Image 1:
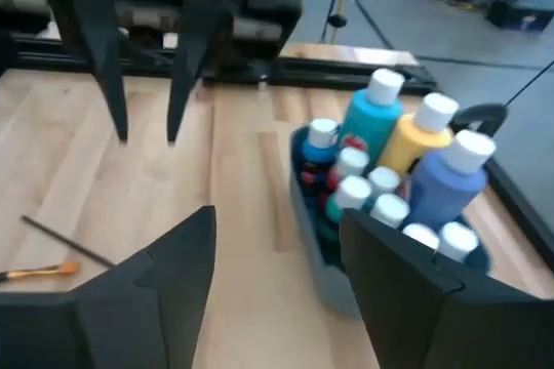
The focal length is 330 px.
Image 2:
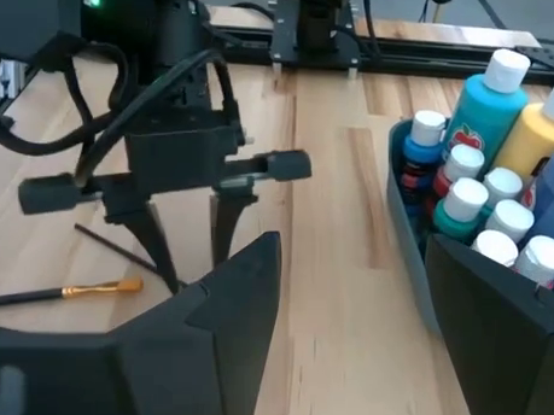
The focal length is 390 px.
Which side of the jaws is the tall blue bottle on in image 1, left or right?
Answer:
right
